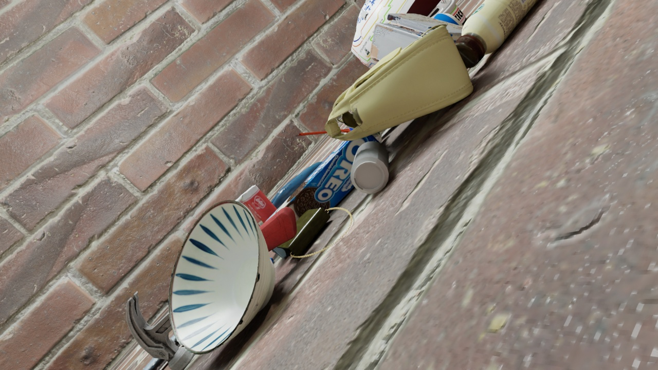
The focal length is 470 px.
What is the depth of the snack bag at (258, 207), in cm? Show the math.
Opposite edges: (244, 191), (268, 217)
Actual span ≈ 6.0 cm
Apparent span = √((268 − 244)² + (217 − 191)²) = 35 px
Depth = focal length × actual span ÷ apparent span = 470 × 6.0 ÷ 35 = 80.6 cm
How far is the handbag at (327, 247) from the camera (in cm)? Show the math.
Opposite edges: (341, 207), (299, 258)
Actual span ≈ 8.4 cm
Apparent span = √((341 − 299)² + (258 − 207)²) = 66 px
Depth = focal length × actual span ÷ apparent span = 470 × 8.4 ÷ 66 = 59.8 cm
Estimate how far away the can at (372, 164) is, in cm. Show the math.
Opposite edges: (370, 141), (370, 193)
Actual span ≈ 6.5 cm
Apparent span = 193 − 141 = 52 px
Depth = focal length × actual span ÷ apparent span = 470 × 6.5 ÷ 52 = 58.8 cm
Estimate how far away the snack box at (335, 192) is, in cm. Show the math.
Opposite edges: (377, 133), (279, 255)
Actual span ≈ 23.8 cm
Apparent span = √((377 − 279)² + (255 − 133)²) = 156 px
Depth = focal length × actual span ÷ apparent span = 470 × 23.8 ÷ 156 = 71.7 cm
